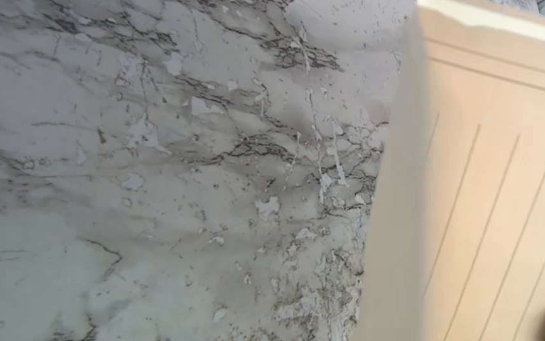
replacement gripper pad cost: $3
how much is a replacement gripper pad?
It costs $3.
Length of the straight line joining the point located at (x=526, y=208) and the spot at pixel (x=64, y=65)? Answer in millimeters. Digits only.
196
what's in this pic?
A worn, marble-patterned grey and white surface with a pale cream, grooved object along the right side.
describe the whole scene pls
The view is mostly a grey and white marble-look surface with dark veins and pale, worn-looking patches. On the right is a cream or light tan object with thin parallel lines on its face, and its left side looks blurry.
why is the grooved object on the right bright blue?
It isn't blue, it's a pale cream or tan color.
